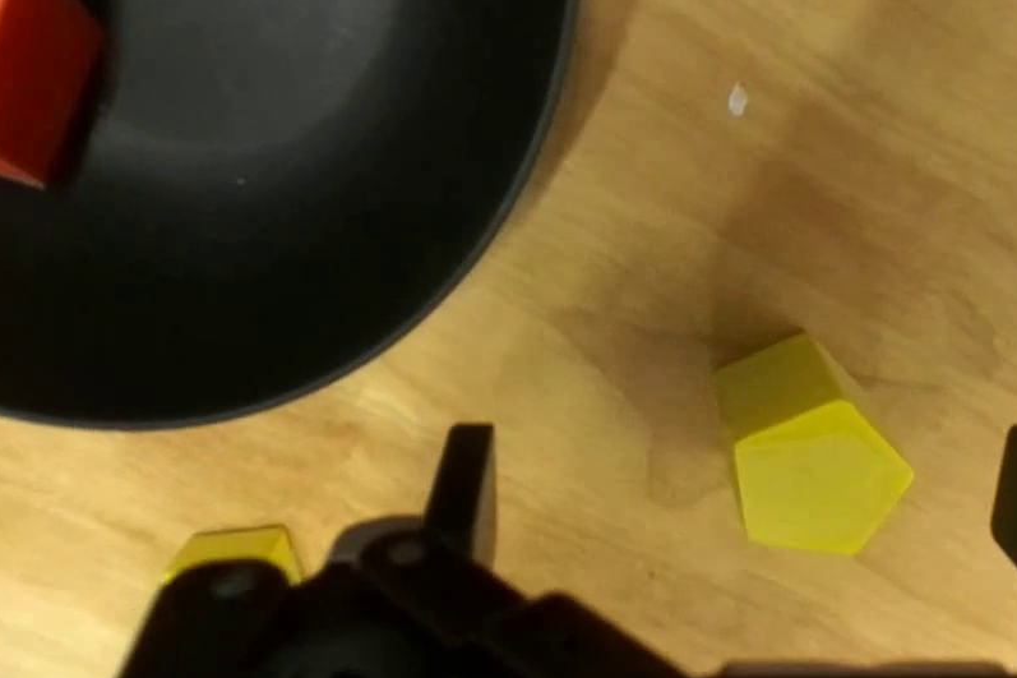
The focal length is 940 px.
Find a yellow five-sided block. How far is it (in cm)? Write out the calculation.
Pixel: (821, 479)
Edges: (735, 362), (861, 549)
Apparent span = sqrt((861 - 735)^2 + (549 - 362)^2) = 225 px
Actual span ≈ 5.2 cm
Depth = focal length * actual span / apparent span = 940 * 5.2 / 225 = 21.7 cm
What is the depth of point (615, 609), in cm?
26.6
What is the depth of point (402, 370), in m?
0.238
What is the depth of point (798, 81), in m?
0.209
